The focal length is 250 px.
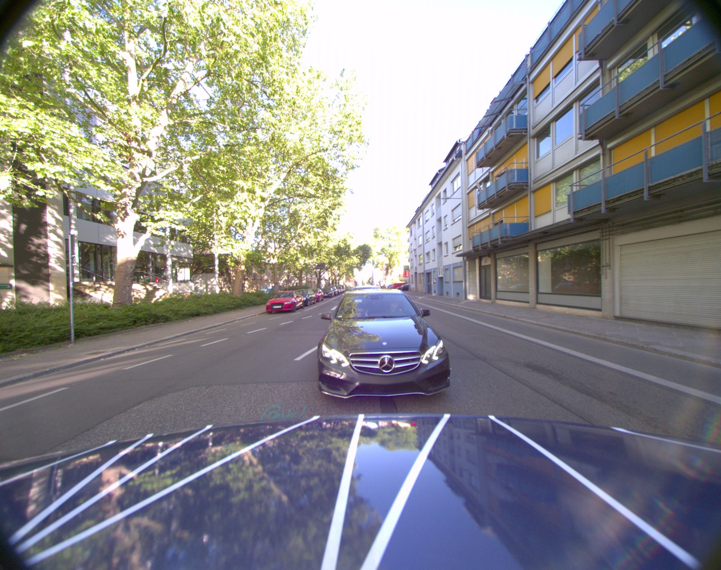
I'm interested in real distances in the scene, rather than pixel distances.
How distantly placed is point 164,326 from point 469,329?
12.6m

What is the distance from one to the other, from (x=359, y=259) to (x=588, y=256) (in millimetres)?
51465

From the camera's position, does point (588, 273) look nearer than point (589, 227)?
No

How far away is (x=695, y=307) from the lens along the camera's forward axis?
672 cm

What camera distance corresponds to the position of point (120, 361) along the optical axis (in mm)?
6643

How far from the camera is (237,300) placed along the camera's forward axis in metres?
17.6

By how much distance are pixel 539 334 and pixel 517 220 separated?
8.51 metres

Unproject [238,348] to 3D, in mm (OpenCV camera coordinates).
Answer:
(-3562, 1747, 7317)

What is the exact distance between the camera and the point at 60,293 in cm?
1392

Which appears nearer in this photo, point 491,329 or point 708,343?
point 708,343

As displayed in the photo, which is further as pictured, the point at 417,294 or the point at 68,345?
the point at 417,294

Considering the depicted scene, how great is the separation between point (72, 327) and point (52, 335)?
16.6 inches

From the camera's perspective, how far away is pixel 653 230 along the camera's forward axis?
7506 mm

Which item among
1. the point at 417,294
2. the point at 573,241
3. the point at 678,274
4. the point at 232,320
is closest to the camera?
the point at 678,274

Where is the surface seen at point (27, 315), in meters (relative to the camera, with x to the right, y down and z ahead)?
(-9.99, 0.83, 7.57)

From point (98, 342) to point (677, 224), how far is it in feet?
58.0

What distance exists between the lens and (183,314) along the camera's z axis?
40.1ft

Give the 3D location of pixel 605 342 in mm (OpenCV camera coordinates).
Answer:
(6527, 1462, 6795)

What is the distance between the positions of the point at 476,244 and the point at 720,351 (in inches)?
457

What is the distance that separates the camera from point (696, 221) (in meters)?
6.52

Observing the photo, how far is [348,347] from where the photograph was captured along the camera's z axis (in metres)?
3.47

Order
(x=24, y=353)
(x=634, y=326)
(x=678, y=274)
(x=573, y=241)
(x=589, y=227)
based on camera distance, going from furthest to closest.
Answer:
(x=573, y=241) → (x=589, y=227) → (x=634, y=326) → (x=678, y=274) → (x=24, y=353)

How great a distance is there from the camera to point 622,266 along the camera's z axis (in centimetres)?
859
